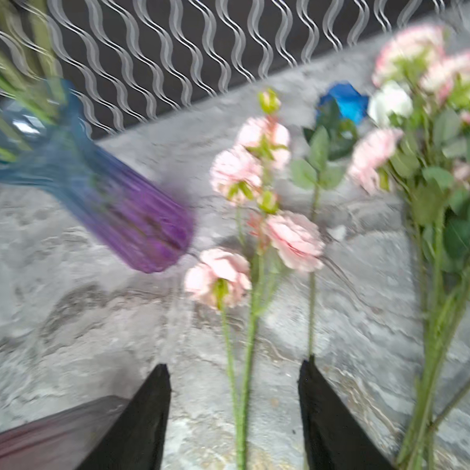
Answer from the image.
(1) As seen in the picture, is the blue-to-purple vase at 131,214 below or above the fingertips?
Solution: In the picture, the blue-to-purple vase at 131,214 is above the fingertips.
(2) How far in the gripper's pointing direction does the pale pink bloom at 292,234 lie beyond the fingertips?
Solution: Still 19.2 centimeters.
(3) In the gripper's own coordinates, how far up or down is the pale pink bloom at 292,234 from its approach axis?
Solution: It's 4.3 centimeters down in the gripper's frame.
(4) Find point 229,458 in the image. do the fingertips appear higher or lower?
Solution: The fingertips are higher in the image.
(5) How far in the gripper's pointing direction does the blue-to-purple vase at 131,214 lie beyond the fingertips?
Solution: Still 21.6 centimeters.
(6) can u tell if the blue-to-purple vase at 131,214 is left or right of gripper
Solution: I'm going with left.
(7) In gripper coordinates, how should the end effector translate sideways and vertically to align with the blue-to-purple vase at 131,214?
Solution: Shift 12.4 centimeters left and 3.2 centimeters down.
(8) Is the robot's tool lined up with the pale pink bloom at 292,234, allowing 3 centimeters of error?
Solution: no
